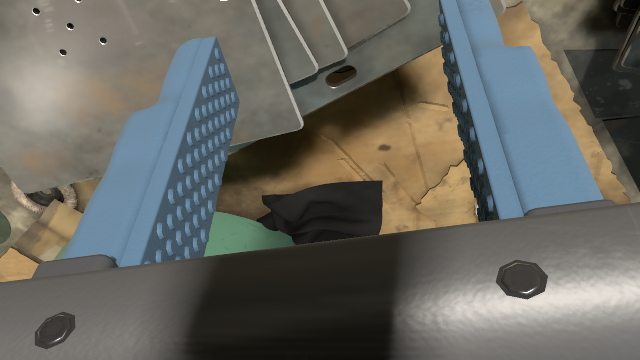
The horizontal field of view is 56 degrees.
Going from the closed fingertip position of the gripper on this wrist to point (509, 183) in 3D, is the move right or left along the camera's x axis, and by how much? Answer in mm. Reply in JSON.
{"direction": "right", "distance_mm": 25}

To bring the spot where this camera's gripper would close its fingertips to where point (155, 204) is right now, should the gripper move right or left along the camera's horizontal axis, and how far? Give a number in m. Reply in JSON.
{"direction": "left", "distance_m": 0.031}

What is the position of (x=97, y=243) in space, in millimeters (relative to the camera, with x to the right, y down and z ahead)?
(-35, 10, 97)

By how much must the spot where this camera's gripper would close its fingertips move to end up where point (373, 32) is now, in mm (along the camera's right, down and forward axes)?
(34, -71, 273)

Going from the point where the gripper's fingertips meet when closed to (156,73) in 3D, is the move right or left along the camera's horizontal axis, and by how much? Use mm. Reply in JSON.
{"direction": "left", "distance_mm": 118}

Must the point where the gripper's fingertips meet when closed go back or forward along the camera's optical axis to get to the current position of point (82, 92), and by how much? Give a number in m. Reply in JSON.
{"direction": "forward", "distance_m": 0.290}

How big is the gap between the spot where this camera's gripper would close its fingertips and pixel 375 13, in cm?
27.8

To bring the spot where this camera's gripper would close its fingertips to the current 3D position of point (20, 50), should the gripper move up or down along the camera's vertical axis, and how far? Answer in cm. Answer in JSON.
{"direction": "up", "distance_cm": 5.8}

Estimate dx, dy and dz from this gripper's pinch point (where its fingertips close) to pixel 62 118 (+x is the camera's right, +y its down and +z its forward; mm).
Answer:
(-197, -14, 306)

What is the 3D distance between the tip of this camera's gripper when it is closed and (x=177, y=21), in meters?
0.28

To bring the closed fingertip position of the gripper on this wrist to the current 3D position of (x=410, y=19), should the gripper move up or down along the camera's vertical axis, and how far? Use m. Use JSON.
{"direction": "up", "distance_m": 0.080}

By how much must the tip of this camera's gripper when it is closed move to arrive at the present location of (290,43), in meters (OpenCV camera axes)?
(-0.023, -0.062, 0.267)

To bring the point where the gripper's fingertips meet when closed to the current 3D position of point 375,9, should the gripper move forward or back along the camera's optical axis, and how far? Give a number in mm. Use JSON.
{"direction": "forward", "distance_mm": 262}

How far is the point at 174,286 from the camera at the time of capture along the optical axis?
0.07m

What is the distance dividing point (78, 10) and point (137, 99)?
2.89 inches

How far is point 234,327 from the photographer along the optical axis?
0.205 feet

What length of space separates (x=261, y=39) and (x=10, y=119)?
206 millimetres

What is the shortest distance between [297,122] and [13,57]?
0.20 m

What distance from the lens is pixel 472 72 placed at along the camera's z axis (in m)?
0.11

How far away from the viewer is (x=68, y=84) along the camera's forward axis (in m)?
0.44
